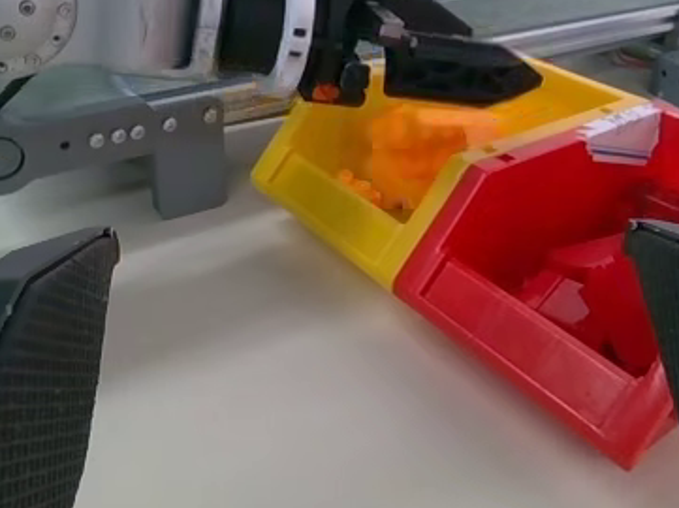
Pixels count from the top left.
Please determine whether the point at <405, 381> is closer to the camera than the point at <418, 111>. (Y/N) Y
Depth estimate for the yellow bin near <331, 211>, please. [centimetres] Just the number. 36.7
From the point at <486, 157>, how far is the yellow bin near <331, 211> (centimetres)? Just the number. 8.2
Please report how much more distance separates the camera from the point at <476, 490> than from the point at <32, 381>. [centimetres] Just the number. 19.6
